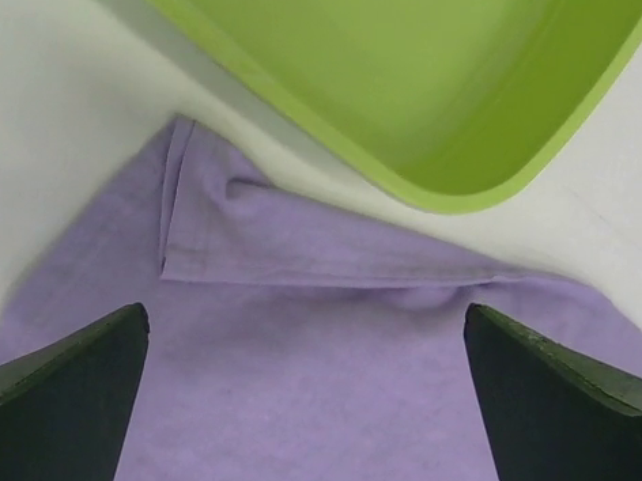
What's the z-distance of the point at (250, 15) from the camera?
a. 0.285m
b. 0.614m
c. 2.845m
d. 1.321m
a. 0.285m
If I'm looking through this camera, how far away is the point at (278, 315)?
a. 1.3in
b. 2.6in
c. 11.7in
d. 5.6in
c. 11.7in
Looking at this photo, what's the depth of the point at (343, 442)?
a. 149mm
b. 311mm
b. 311mm
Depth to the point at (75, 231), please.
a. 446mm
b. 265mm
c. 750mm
b. 265mm
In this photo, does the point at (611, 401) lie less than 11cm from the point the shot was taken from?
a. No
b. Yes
b. Yes
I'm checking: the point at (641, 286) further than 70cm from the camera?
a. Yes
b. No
b. No
